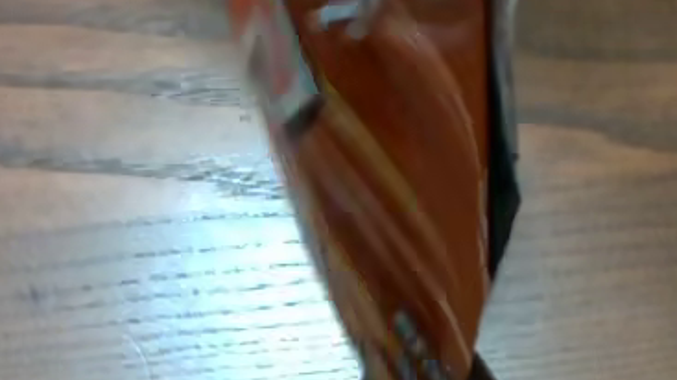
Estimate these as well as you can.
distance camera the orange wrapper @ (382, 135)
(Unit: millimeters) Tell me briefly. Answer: Close to 83 mm.
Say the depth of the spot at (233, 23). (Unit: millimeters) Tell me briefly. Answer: 118 mm or so.
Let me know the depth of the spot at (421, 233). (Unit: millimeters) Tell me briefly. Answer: Maybe 82 mm.
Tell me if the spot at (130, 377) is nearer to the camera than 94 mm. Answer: Nope.
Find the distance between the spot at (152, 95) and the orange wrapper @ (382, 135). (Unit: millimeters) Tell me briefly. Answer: Around 60 mm.
